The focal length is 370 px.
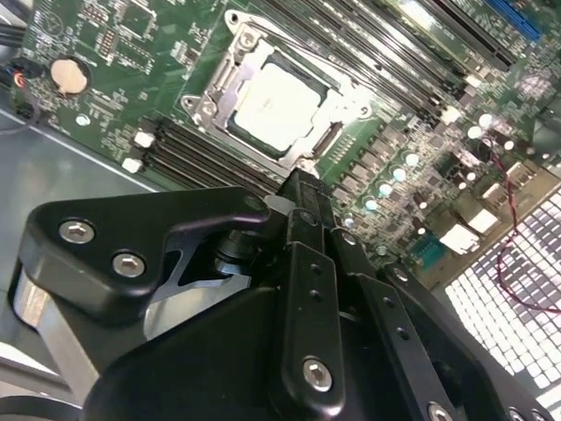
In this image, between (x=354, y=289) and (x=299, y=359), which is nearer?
(x=299, y=359)

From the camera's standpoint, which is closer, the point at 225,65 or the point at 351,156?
the point at 225,65

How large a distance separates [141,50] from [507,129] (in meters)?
0.24

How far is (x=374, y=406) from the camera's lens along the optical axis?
70mm

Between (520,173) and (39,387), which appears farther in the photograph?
(520,173)

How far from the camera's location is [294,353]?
65 millimetres

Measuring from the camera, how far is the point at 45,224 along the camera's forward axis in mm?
69

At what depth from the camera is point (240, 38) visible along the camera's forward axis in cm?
20.8

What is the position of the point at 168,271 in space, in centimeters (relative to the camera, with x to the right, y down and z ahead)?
(-2.9, 1.6, 9.4)

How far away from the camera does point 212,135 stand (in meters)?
0.24

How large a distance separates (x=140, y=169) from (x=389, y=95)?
0.541ft

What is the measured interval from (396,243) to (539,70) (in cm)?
14.5

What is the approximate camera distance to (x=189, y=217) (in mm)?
93

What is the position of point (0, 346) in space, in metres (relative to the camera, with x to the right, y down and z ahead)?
(-0.096, 0.046, 0.124)

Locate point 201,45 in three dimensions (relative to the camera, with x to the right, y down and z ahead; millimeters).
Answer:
(-46, -97, 214)

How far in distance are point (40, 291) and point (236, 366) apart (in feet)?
0.13

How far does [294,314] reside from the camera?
75 millimetres

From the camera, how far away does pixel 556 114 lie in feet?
0.74

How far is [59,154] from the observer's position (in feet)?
0.75

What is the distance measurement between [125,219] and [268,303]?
37 millimetres

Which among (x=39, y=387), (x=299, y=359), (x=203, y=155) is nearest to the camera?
(x=299, y=359)

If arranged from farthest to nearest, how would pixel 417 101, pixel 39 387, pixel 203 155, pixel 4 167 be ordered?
1. pixel 203 155
2. pixel 417 101
3. pixel 4 167
4. pixel 39 387

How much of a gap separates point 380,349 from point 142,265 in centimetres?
5.3
